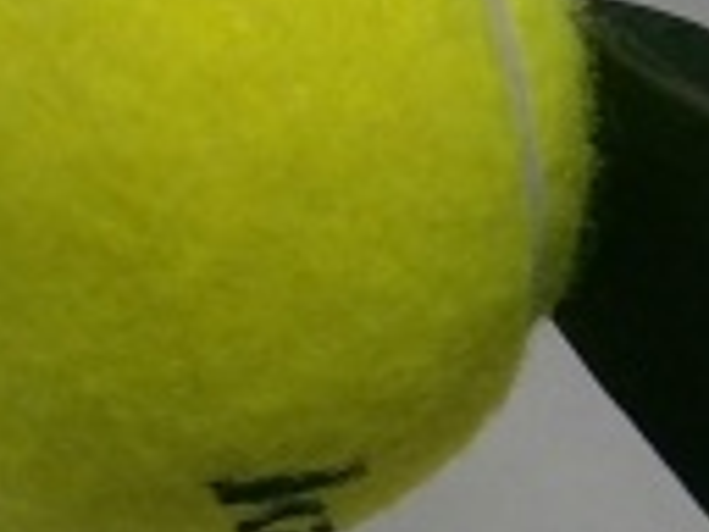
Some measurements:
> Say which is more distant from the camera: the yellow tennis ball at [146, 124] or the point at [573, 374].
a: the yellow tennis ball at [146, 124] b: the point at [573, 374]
b
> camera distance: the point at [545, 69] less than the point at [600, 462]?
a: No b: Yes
b
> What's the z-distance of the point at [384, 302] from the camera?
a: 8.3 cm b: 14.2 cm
a
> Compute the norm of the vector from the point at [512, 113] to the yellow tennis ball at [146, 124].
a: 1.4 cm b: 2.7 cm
b
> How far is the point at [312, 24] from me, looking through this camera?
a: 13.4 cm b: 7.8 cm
b
